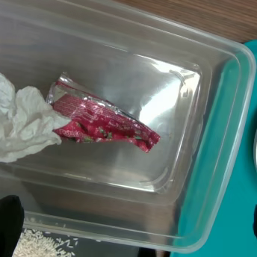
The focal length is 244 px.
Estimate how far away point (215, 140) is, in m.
0.30
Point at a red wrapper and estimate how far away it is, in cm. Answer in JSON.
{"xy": [105, 122], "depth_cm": 25.9}
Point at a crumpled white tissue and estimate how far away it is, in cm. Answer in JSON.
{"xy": [13, 122], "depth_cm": 24.5}
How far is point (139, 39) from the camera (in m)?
0.28
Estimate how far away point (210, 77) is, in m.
0.30
